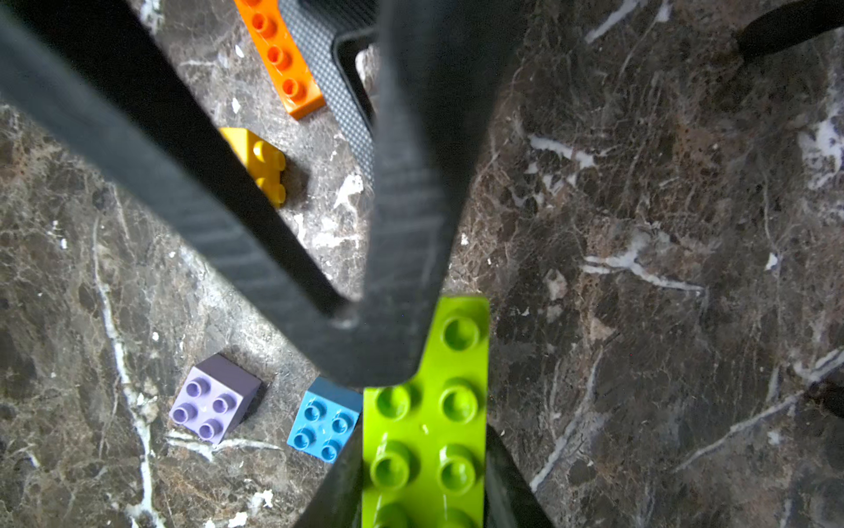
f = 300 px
Which direction and how far sideways to align the fingertips with the orange oblong studded brick at (297, 89)?
Options: left 6 centimeters | right 6 centimeters
Answer: left 6 centimeters
What is the forward (approach-axis) distance from the jaw tips to the orange oblong studded brick at (297, 89)?
Options: 7 centimeters | 11 centimeters
Answer: 11 centimeters
